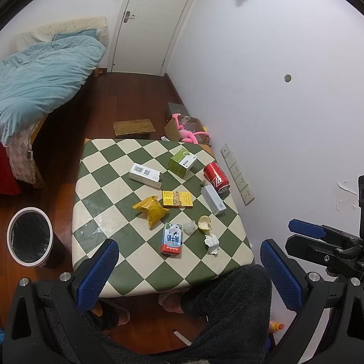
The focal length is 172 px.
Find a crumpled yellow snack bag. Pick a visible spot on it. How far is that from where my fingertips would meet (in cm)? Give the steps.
Where the fingertips would meet: at (188, 235), depth: about 13.1 cm
Crumpled yellow snack bag: at (153, 210), depth: about 48.4 cm
Ahead = object depth - fingertip depth = 48.4 - 13.1 = 35.3 cm
Right of the fingertips: about -10.3 cm
Down from the fingertips: about 2.2 cm
Straight-line distance = sqrt(ahead^2 + right^2 + down^2) = sqrt(35.3^2 + (-10.3)^2 + 2.2^2) = 36.8 cm
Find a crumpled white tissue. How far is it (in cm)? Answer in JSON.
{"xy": [212, 243], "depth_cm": 50.1}
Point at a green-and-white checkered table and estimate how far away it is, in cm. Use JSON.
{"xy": [98, 179], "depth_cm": 52.5}
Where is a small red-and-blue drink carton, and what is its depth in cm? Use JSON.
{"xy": [172, 238], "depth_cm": 46.9}
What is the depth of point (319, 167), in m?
0.57
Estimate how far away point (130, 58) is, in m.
1.92
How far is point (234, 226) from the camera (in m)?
0.61
